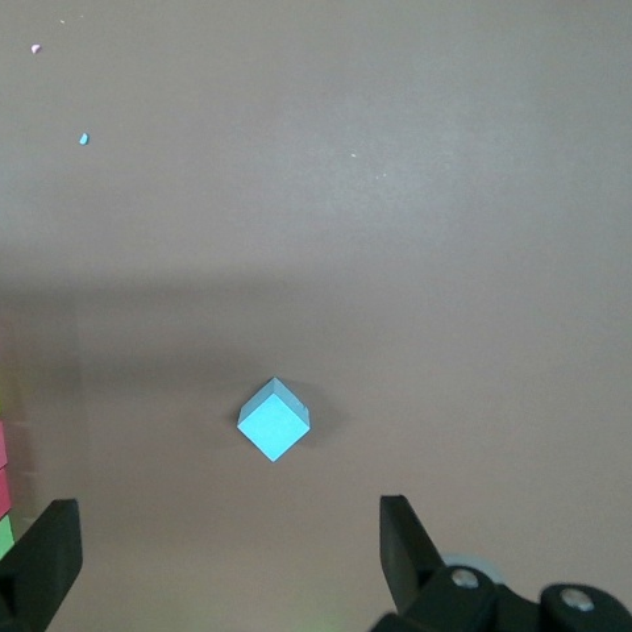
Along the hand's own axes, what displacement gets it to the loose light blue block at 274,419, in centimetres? Go 2.5 cm to the right, 9.9 cm down and 39.2 cm forward.
